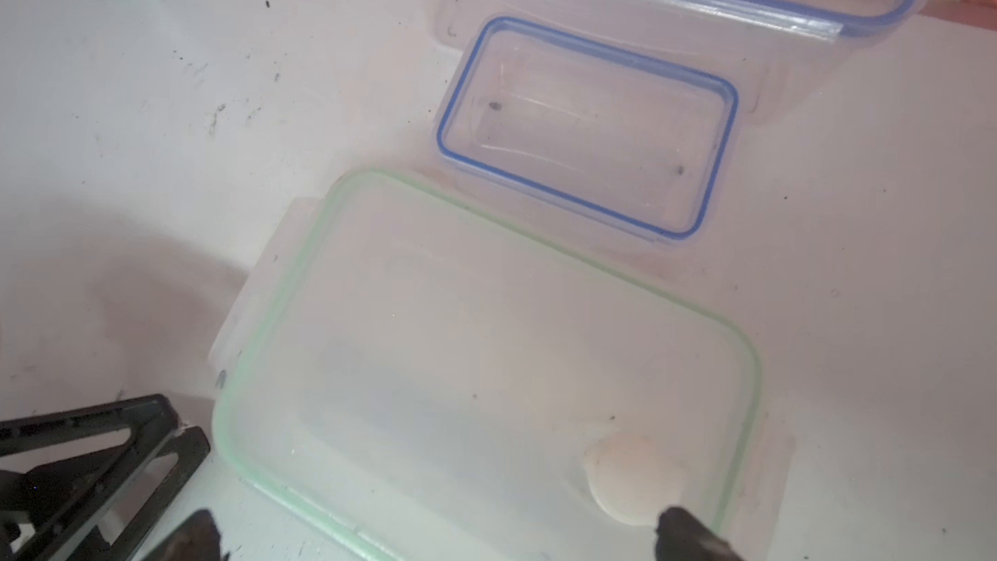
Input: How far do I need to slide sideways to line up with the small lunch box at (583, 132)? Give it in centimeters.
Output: right 8.7
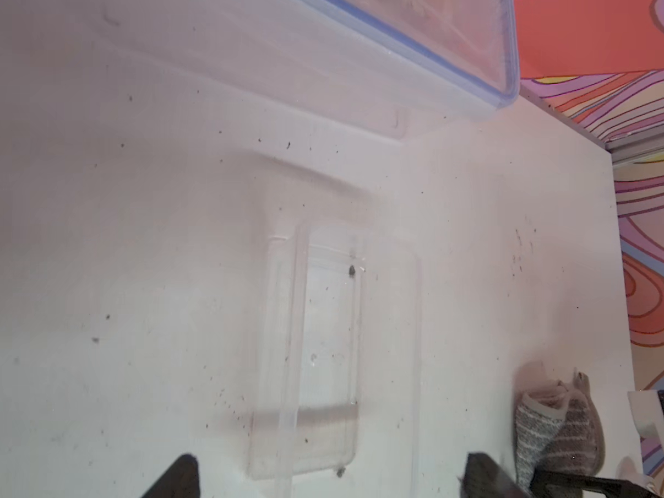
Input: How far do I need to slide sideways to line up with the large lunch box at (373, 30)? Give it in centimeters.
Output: right 1.8
